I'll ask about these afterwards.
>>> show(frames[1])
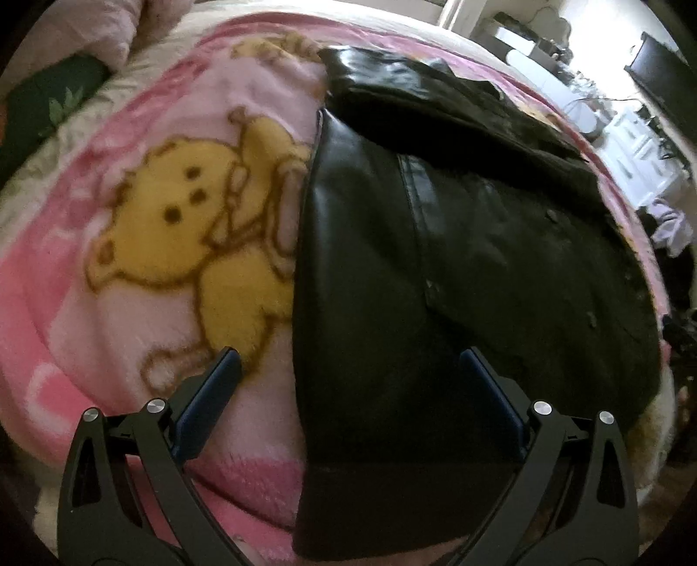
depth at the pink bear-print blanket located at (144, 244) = 12 centimeters
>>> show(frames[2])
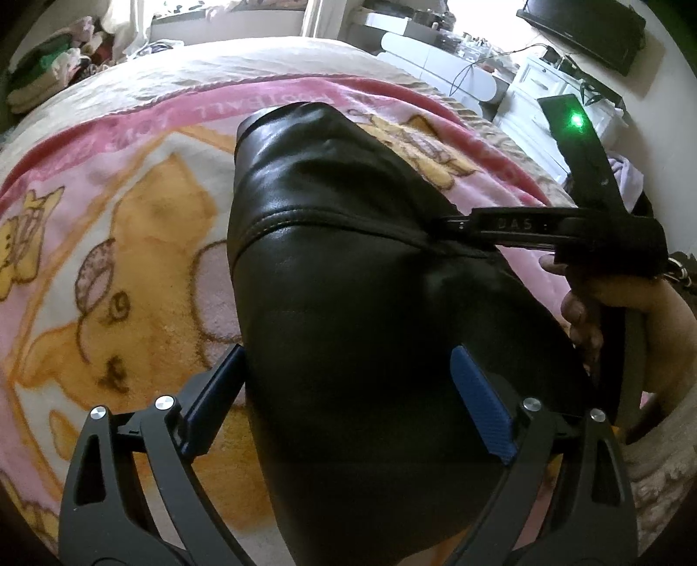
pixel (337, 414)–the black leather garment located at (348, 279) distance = 6 centimeters
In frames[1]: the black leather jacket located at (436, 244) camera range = 14 centimeters
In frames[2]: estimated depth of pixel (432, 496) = 8 centimeters
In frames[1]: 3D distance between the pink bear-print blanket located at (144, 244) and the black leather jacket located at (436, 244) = 16 centimeters
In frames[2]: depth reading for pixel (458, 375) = 10 centimeters
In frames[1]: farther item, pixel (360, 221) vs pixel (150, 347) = pixel (360, 221)
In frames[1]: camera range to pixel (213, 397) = 8 centimeters
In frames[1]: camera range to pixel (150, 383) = 9 centimeters
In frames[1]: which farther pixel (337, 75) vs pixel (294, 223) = pixel (337, 75)
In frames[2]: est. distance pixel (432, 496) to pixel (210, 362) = 14 centimeters
